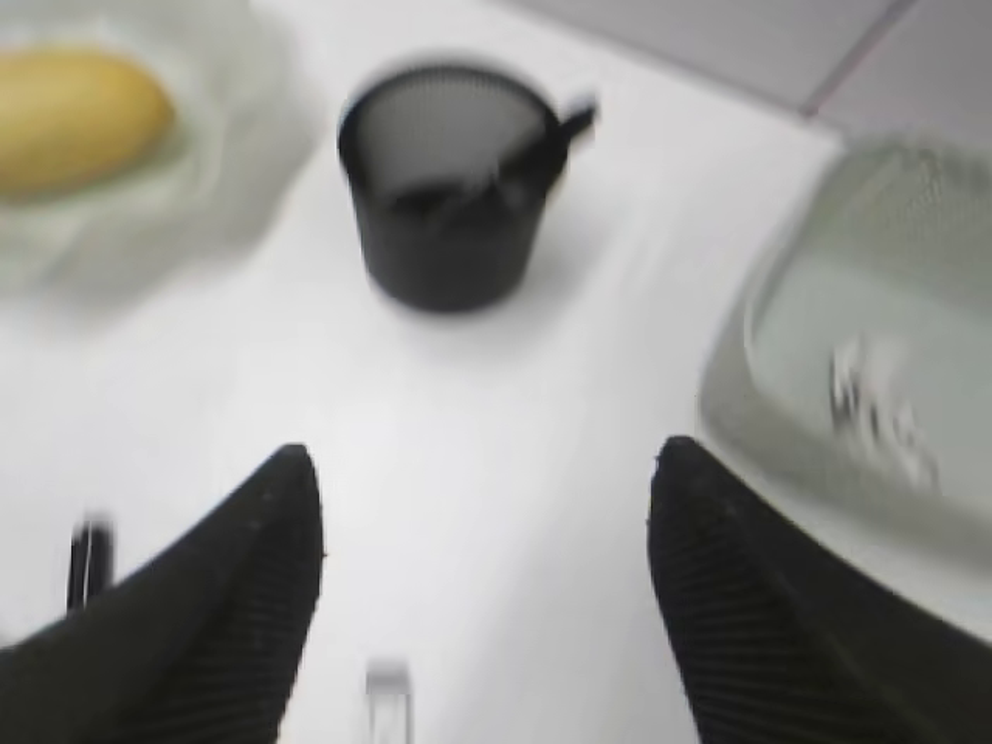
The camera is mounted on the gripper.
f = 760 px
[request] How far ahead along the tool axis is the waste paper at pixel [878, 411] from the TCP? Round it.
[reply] 19 centimeters
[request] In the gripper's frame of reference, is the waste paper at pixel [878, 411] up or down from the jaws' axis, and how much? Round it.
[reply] down by 9 centimeters
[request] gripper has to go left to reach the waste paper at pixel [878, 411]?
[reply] no
